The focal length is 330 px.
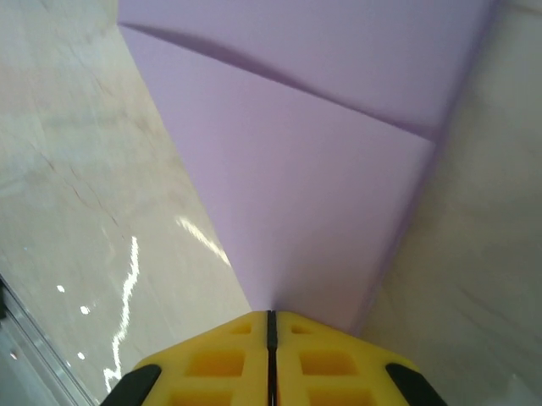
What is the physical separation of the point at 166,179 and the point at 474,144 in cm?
8.7

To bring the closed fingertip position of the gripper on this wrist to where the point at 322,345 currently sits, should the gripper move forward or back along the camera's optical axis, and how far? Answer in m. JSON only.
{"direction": "back", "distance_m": 0.022}

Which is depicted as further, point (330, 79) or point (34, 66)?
point (34, 66)

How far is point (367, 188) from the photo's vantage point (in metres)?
0.072

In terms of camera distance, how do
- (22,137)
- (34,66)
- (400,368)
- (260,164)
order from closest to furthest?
(400,368)
(260,164)
(34,66)
(22,137)

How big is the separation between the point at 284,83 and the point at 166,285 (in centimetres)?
9.0

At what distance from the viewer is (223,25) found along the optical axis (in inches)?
3.20

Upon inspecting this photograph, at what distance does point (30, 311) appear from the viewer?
9.63 inches

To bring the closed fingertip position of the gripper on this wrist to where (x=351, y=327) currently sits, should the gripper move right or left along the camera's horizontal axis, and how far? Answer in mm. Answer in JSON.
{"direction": "right", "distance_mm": 20}

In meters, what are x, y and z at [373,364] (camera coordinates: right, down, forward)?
(0.020, 0.031, 0.063)

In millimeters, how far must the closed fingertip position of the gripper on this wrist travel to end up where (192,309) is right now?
42

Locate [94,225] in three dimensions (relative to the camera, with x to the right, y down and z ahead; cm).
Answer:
(-7.8, 1.0, 14.9)

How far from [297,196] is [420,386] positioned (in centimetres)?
4.6

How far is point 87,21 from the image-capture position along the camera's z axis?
0.363 ft

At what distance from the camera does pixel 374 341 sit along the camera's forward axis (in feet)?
0.269

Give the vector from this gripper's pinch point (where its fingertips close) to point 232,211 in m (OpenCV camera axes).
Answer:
(-0.012, -0.033, 0.004)

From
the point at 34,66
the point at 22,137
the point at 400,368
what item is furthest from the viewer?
the point at 22,137

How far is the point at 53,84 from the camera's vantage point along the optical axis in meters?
0.135

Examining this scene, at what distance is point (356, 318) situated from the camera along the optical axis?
8.3 cm

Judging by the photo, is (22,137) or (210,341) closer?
(210,341)

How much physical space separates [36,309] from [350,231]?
0.251 m

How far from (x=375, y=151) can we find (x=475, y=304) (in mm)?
37

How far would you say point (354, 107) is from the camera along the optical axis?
0.069 m

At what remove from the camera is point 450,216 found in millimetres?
64

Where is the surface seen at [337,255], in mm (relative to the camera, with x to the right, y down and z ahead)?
(17, 13, 81)

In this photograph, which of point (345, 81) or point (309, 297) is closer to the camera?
point (345, 81)

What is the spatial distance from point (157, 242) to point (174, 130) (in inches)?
1.76
